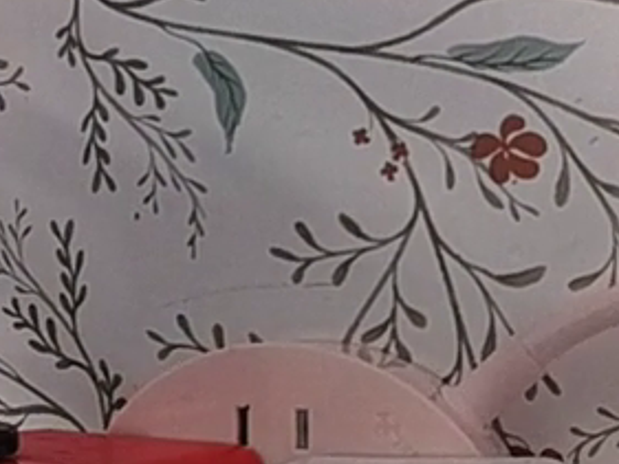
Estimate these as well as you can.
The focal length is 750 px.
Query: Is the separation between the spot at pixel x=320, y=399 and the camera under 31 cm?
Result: Yes
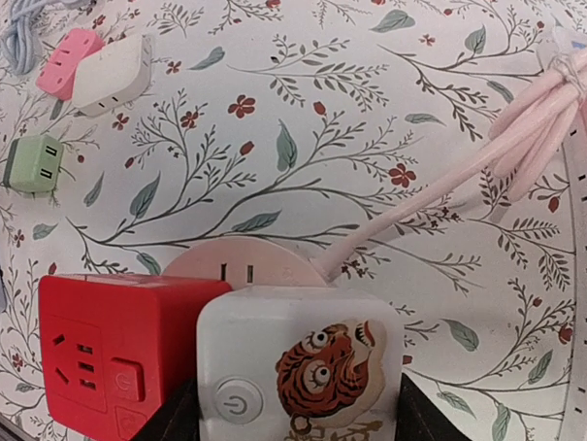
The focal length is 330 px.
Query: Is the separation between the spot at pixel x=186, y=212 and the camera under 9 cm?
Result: No
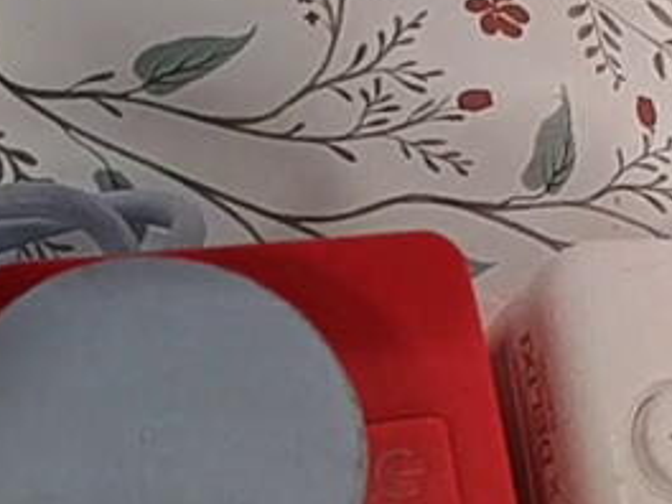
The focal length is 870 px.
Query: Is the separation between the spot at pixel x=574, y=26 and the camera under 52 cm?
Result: Yes
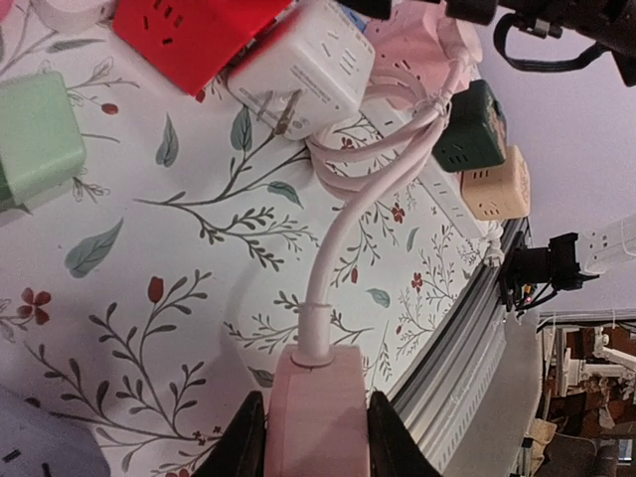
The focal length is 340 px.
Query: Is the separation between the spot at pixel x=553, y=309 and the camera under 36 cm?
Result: No
